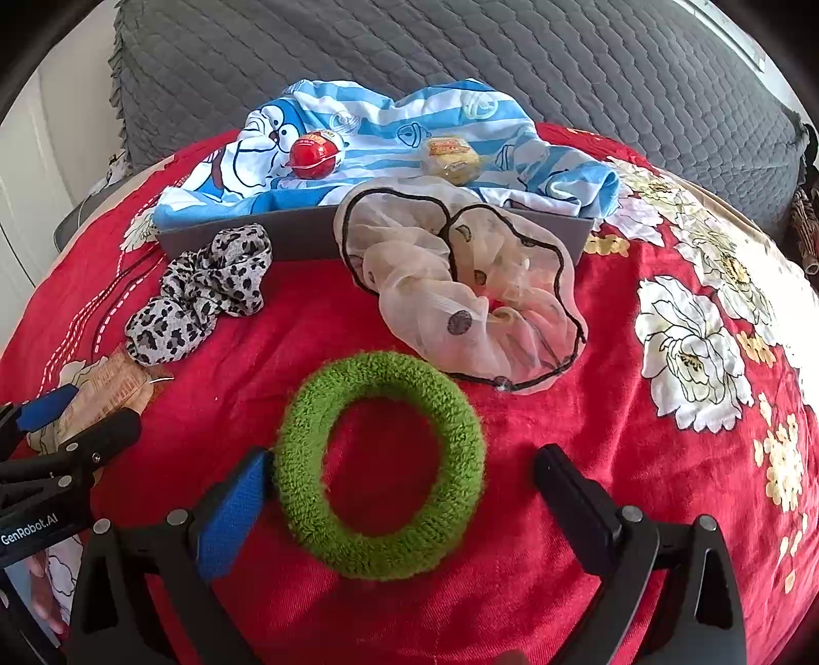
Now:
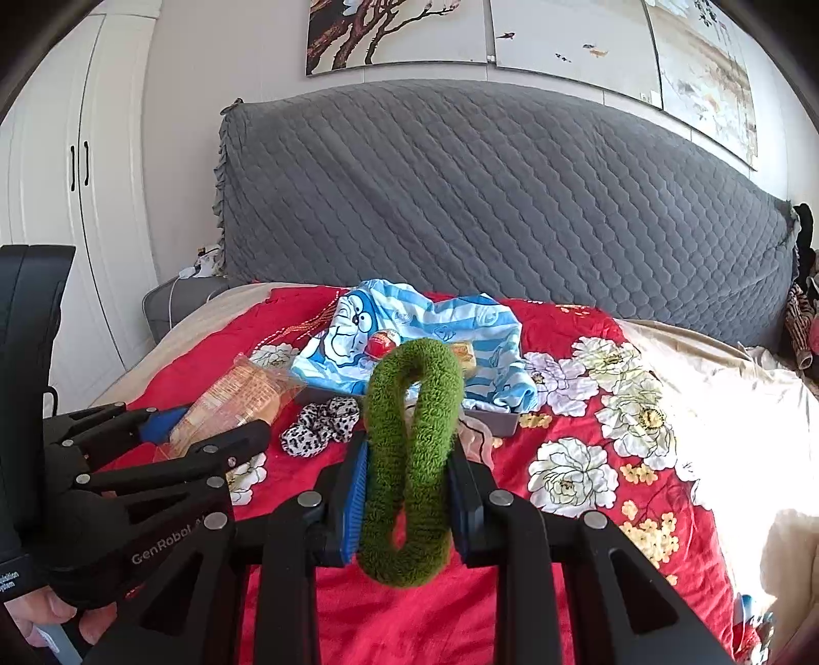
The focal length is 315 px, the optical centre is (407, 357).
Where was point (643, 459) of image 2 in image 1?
[753, 326]
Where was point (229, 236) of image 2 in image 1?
[129, 121]
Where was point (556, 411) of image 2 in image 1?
[626, 233]
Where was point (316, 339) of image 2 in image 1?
[206, 163]
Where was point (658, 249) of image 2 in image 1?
[669, 97]
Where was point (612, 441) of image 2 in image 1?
[715, 292]
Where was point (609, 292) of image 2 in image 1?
[615, 128]
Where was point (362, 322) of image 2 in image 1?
[283, 139]
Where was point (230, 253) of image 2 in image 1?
[132, 140]
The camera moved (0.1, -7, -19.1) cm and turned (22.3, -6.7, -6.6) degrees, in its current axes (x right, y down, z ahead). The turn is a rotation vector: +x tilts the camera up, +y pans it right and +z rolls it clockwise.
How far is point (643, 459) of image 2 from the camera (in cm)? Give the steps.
In image 1: (753, 326)
Lens distortion: too large to triangulate
Estimated depth ≈ 27.9 cm
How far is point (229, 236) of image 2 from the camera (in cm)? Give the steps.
In image 1: (129, 121)
Lens distortion: too large to triangulate
Estimated depth ≈ 81.5 cm
